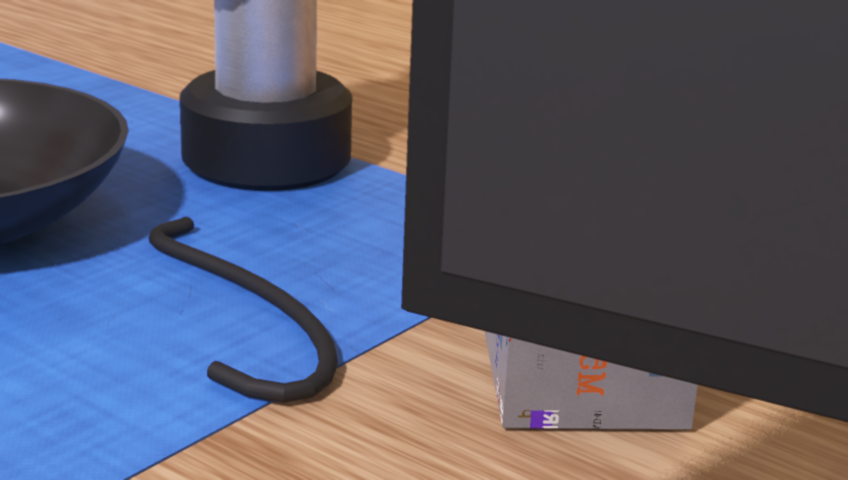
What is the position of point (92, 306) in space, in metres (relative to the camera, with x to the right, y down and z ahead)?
(-0.114, 0.023, 0.496)

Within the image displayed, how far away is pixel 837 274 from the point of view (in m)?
0.26

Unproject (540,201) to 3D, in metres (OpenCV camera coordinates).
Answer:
(0.023, -0.007, 0.278)

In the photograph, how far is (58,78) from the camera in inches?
28.64

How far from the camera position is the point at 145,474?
40.4 centimetres

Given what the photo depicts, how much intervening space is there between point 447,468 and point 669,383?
72 millimetres

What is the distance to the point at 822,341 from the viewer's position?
0.26 metres

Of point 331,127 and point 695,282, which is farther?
point 331,127

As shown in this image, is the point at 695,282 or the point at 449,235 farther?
the point at 449,235

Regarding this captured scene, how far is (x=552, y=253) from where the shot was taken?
28.1cm

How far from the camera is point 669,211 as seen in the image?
0.877ft

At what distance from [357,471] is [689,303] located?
0.535 ft

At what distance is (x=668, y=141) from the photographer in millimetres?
263

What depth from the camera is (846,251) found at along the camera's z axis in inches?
10.05

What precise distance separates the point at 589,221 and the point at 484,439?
0.17 meters

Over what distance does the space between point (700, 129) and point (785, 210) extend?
0.069 ft

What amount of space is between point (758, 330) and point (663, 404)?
16.6cm

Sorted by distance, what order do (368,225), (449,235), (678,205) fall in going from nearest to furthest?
(678,205) < (449,235) < (368,225)

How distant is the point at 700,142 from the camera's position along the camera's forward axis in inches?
10.23

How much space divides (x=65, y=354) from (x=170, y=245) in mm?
80

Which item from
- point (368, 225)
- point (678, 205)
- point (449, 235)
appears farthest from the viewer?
point (368, 225)

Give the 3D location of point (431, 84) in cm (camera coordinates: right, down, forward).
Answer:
(0.1, -3.0, 28.0)
